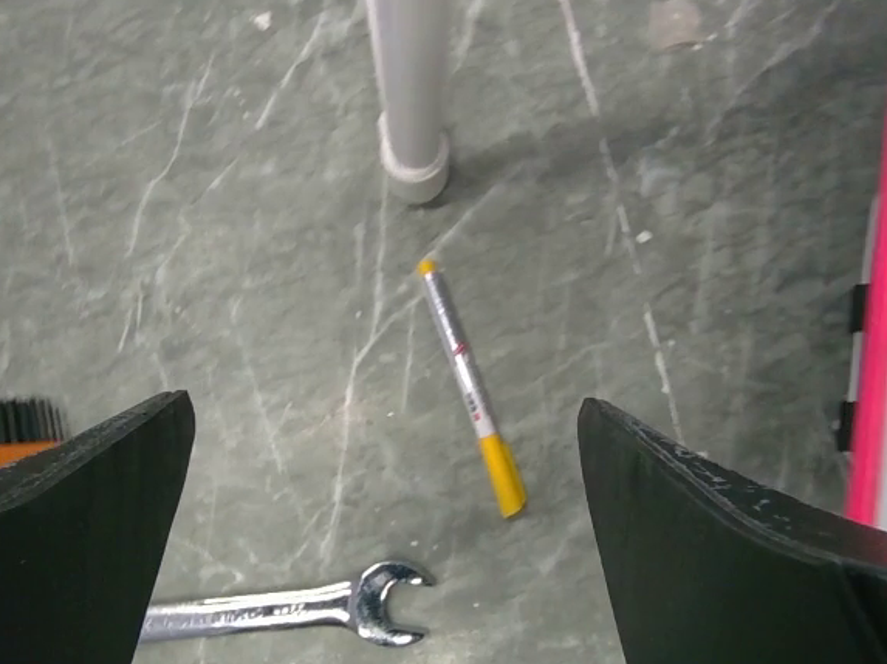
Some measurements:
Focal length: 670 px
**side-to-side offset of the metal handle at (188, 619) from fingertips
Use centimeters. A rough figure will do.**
Left 11 centimeters.

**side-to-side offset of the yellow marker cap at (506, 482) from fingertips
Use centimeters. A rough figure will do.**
Right 5 centimeters.

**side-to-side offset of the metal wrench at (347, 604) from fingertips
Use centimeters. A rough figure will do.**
Left 3 centimeters.

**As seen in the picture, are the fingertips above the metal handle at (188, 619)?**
Yes.

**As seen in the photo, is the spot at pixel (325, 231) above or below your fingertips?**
The spot at pixel (325, 231) appears above the fingertips in the photo.

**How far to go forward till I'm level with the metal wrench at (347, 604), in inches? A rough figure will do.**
About 1 inch.

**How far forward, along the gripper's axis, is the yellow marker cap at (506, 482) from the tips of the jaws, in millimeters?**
About 78 millimeters.

